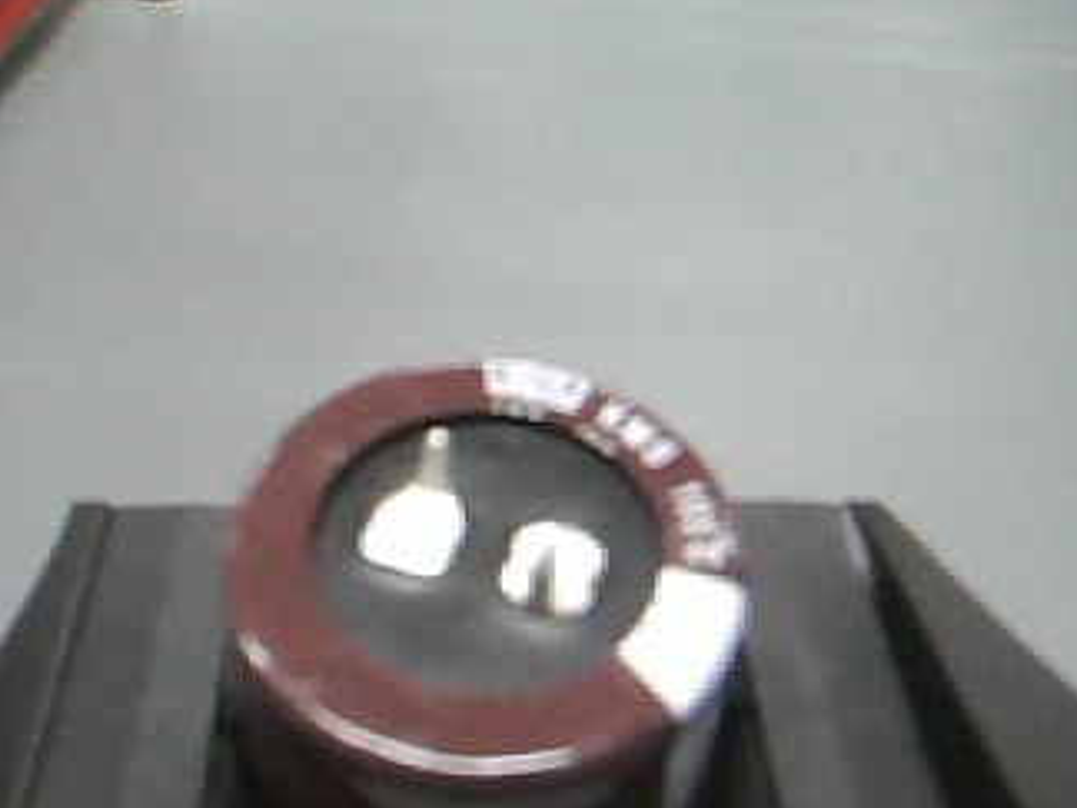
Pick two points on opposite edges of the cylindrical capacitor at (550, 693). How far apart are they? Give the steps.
Physical span ~ 2.6 cm
Edge pixels: (237, 693), (719, 693)
Span in the image = 719 - 237 = 482 px
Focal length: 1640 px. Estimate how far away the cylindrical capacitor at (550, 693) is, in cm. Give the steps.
Depth = focal length * physical span / span in the image = 1640 * 2.6 / 482 = 8.8 cm
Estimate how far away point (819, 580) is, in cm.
10.6
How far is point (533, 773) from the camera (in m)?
0.086
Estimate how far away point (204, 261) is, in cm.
198.3
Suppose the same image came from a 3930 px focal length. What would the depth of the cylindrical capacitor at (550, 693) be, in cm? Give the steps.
Depth = focal length * physical span / span in the image = 3930 * 2.6 / 482 = 21.2 cm
